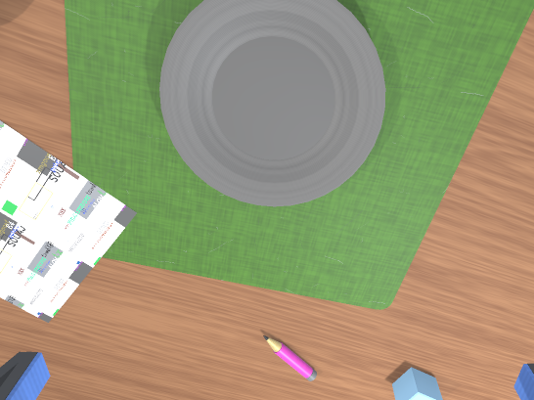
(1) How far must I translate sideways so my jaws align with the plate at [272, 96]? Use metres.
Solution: 0.014 m to the left.
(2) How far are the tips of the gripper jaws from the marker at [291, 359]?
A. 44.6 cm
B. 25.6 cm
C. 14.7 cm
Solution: A.
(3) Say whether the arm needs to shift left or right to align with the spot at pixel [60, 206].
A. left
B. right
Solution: A.
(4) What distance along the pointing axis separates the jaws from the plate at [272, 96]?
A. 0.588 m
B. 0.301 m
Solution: B.
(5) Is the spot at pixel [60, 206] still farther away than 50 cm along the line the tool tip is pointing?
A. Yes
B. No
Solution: B.
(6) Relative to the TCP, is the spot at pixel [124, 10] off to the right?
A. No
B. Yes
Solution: A.
